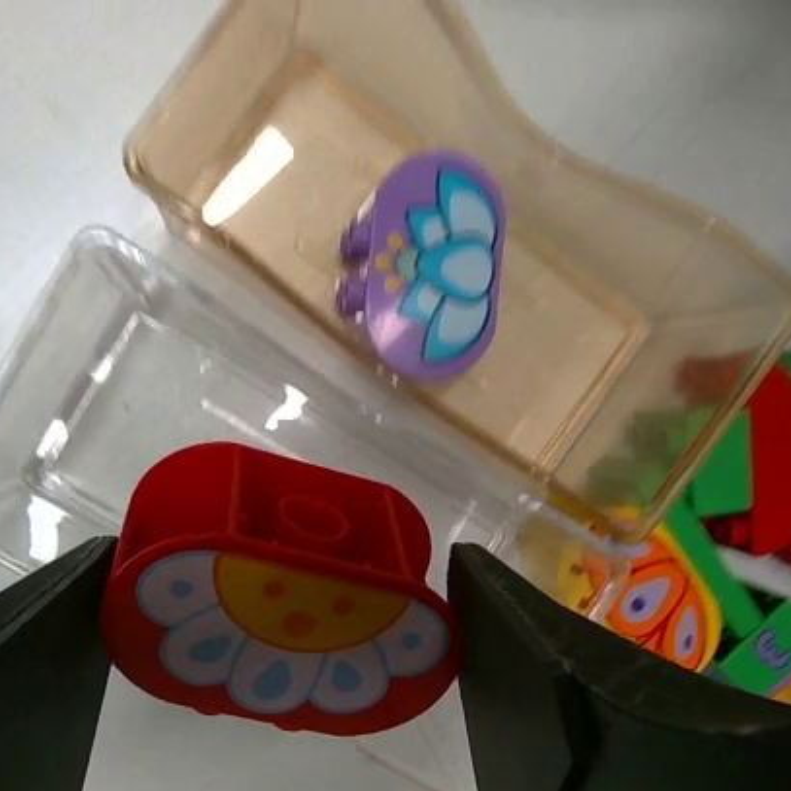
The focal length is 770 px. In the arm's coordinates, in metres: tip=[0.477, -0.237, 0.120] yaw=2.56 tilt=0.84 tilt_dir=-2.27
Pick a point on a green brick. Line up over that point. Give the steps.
Green brick: at (766, 655)
Going straight down, the gripper lands at: (282, 559)
Gap right in the picture ≈ 0.161 m
Gap up in the picture ≈ -0.046 m
Picture right, in the arm's axes = (cos(yaw), sin(yaw)) = (cos(2.56), sin(2.56)) = (-0.836, 0.549)
Picture up, in the arm's axes = (-sin(yaw), cos(yaw)) = (-0.549, -0.836)
Move = gap right * picture right + gap up * picture up = 0.161 * (-0.836, 0.549) + (-0.046) * (-0.549, -0.836) = (-0.109, 0.127) m
New position = tip + move = (0.477, -0.237) + (-0.109, 0.127) = (0.368, -0.110) m
Distance to move = sqrt((-0.109)^2 + 0.127^2) = 0.167 m
Lined up before moving (within 0.02 m)? 0.167 >= 0.02, so no
